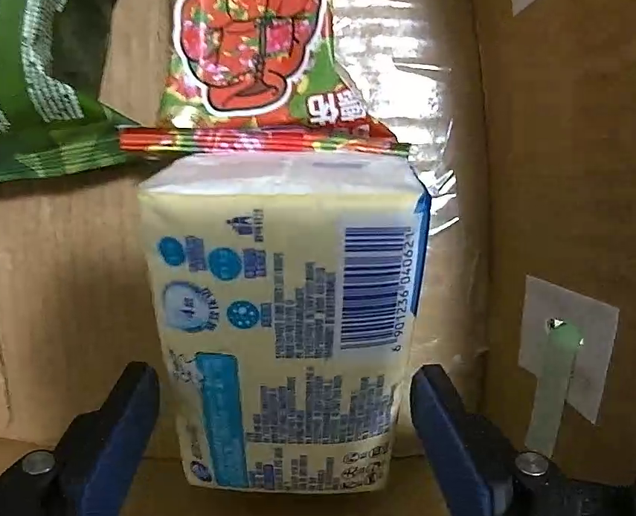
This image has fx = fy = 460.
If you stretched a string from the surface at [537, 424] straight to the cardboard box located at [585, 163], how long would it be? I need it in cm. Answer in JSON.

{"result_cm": 8.2}

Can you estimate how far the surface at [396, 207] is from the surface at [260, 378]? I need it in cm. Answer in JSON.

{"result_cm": 5.2}

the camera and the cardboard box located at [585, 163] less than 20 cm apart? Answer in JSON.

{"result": true}

